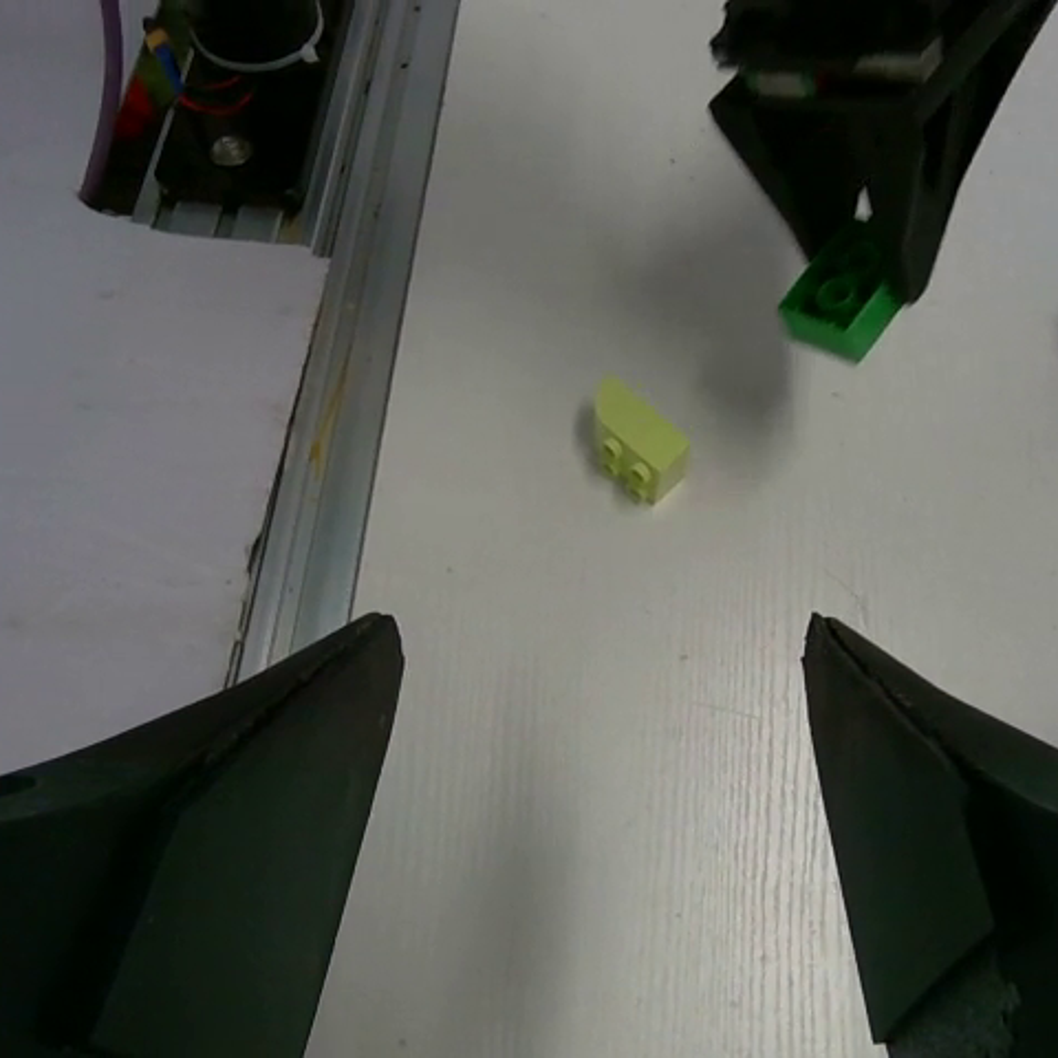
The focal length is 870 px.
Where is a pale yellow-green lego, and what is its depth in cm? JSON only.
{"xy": [644, 450], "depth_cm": 35.1}
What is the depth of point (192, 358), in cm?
38.4
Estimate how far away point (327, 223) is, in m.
0.42
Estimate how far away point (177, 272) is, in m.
0.40
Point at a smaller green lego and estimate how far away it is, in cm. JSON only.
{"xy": [840, 307], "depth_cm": 30.6}
